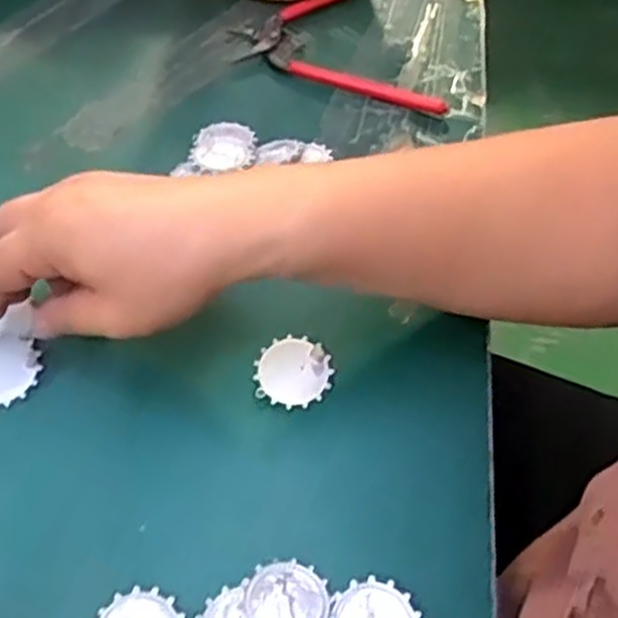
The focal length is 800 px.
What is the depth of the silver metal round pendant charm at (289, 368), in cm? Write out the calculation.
Edge pixels: (253, 372), (334, 372)
True size ≈ 3.6 cm
Size in pixels = 334 - 253 = 81 px
Depth = focal length × true size / size in pixels = 800 × 3.6 / 81 = 35.6 cm
